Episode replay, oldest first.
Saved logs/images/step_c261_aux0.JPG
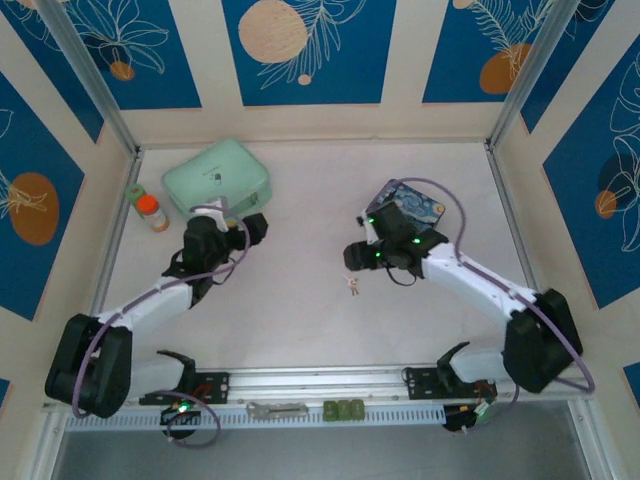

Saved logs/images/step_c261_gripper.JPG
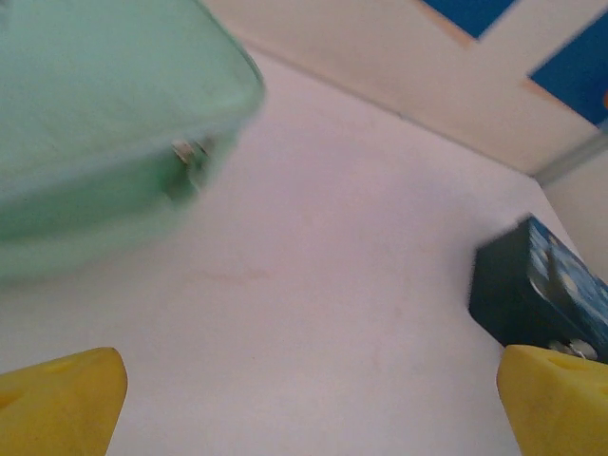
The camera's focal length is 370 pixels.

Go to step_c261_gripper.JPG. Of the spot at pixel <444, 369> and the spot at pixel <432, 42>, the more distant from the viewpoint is the spot at pixel <432, 42>.
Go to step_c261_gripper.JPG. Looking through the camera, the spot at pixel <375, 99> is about 21.9 inches away.
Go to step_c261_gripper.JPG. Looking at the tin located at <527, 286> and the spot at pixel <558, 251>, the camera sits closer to the tin located at <527, 286>.
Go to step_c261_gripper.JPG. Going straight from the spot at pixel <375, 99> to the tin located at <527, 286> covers 13.4 inches.
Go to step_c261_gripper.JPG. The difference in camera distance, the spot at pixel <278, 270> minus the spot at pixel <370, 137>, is -7.2 inches.
